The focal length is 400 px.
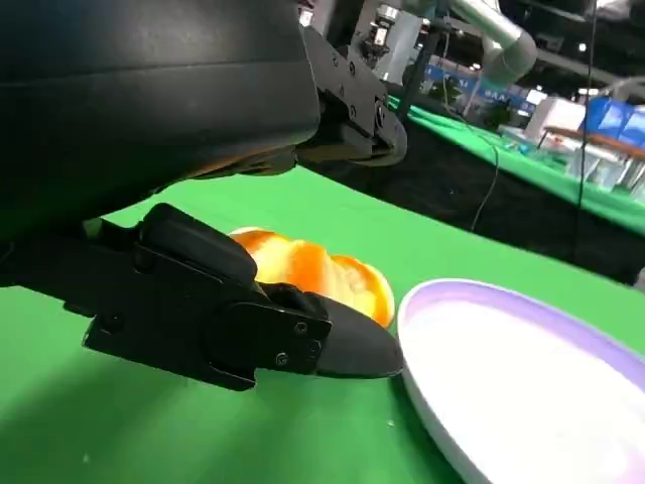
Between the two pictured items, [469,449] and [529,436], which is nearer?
[469,449]

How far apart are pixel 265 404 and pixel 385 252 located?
226 mm

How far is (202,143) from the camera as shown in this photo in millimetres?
65

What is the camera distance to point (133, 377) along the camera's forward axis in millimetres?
156

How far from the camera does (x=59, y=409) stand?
5.33 inches

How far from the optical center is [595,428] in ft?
0.692

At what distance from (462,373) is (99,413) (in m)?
0.179

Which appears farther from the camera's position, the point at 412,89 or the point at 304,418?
the point at 412,89

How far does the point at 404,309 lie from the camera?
0.706ft

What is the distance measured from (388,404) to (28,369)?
0.485 ft

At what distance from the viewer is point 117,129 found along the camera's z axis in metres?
0.056

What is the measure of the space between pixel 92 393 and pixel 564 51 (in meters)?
6.470

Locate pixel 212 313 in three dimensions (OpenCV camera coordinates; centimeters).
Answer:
(-2.6, 1.6, 8.8)

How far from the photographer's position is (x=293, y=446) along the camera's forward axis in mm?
150

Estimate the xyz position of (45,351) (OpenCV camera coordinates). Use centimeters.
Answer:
(-11.1, 4.3, 15.5)

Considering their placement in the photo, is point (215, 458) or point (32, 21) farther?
point (215, 458)

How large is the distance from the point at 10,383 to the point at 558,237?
935 mm

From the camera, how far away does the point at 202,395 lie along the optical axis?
159 mm

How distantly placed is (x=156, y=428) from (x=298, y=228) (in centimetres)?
23.2

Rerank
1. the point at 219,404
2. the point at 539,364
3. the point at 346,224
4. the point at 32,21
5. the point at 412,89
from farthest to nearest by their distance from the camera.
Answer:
1. the point at 412,89
2. the point at 346,224
3. the point at 539,364
4. the point at 219,404
5. the point at 32,21

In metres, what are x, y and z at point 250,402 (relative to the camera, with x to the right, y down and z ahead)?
(-0.032, 0.066, 0.163)

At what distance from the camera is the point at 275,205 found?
389mm

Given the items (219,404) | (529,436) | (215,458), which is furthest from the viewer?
(529,436)
